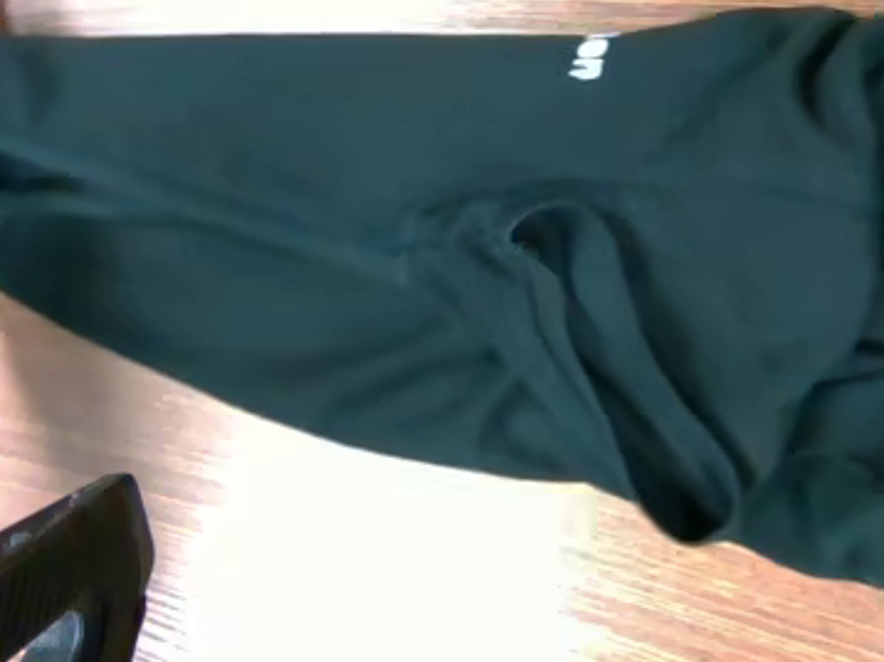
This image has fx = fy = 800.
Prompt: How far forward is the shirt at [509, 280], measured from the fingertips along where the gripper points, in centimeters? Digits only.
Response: 21.1

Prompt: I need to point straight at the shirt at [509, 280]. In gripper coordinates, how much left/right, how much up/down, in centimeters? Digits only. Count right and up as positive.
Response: (-1.7, -8.2)

